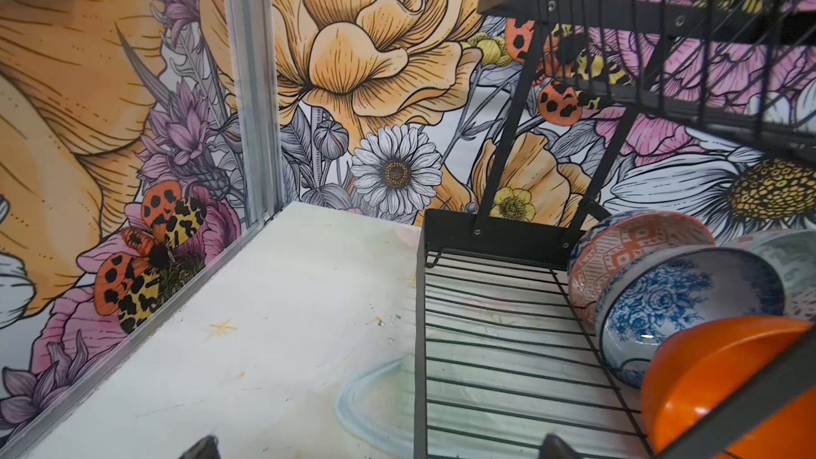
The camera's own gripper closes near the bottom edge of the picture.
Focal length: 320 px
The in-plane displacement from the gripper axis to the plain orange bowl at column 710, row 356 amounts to 7.1 inches right and 1.1 inches down.
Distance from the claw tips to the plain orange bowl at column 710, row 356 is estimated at 7.8 inches.
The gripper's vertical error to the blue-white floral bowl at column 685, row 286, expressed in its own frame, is 1.4 inches down.
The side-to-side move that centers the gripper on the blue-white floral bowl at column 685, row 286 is 9.5 inches right.
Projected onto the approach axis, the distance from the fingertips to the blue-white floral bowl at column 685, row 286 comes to 6.4 inches.
